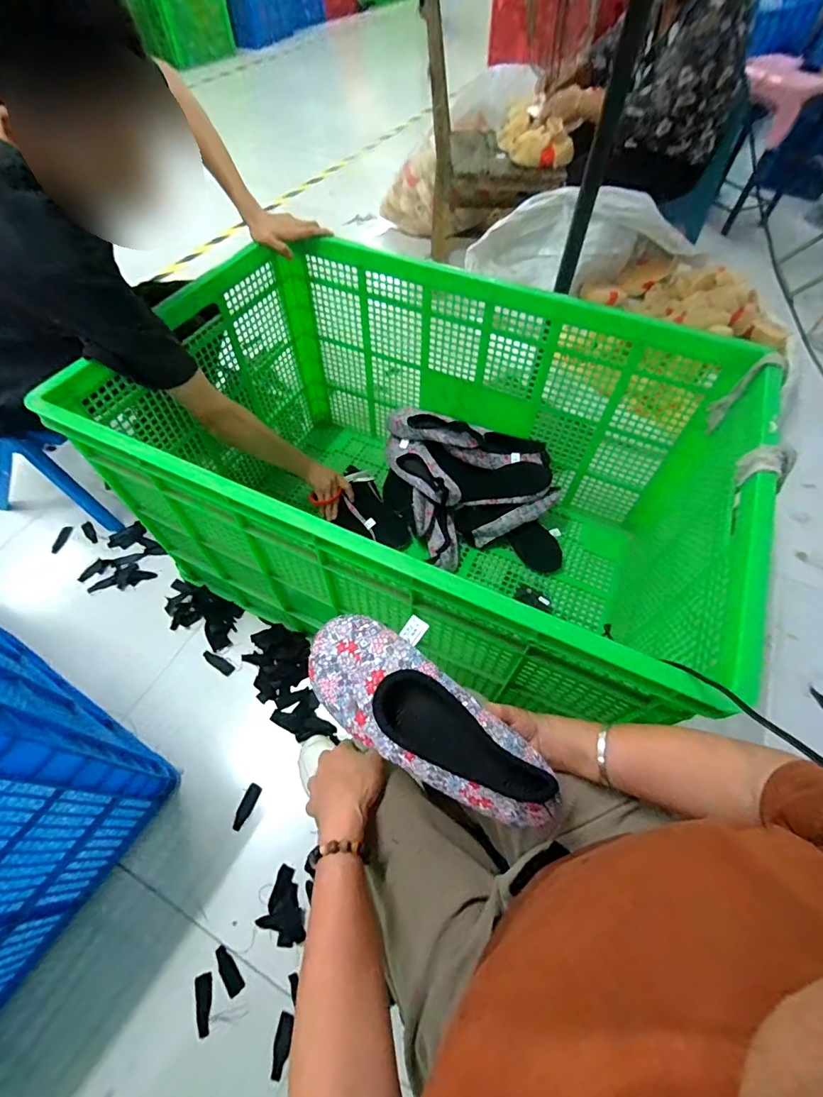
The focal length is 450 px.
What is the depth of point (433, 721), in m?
0.398
